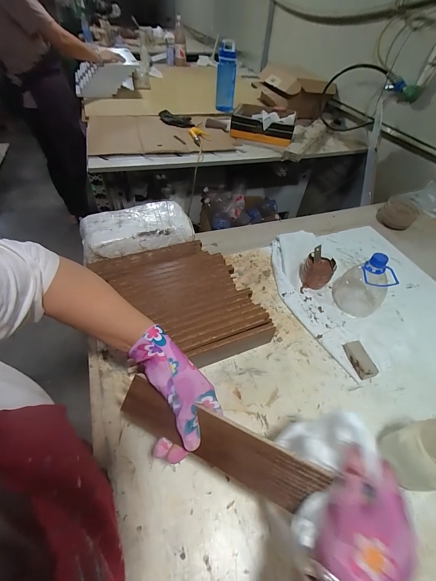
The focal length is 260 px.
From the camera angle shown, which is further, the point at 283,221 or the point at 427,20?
the point at 427,20

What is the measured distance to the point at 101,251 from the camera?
0.560 meters

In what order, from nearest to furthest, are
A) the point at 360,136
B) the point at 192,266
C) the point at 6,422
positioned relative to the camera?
the point at 6,422 < the point at 192,266 < the point at 360,136

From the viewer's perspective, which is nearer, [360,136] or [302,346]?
[302,346]

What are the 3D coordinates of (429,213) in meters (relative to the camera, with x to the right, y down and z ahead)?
(0.767, -0.280, 0.952)

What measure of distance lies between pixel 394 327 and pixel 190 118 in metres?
1.483

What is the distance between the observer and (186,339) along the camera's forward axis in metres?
0.469

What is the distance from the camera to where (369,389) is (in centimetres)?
48.4

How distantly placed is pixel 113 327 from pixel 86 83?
90.77 inches

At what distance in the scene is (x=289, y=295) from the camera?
605 mm

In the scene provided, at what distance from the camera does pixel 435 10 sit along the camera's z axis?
1.000 metres

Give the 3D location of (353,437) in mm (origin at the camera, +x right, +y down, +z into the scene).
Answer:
(141, 153, 271)

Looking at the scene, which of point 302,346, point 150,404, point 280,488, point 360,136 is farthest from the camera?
point 360,136

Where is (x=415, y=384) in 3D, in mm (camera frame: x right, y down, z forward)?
(378, 181, 502)

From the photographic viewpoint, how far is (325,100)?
154.2 cm

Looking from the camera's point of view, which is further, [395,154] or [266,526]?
[395,154]

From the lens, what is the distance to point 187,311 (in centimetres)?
50.7

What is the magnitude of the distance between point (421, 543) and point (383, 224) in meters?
0.791

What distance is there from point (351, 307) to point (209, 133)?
1.218 metres

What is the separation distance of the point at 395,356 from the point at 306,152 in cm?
109.1

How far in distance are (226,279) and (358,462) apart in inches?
15.23

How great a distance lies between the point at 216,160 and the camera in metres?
1.235

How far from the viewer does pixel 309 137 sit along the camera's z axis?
134.4 cm
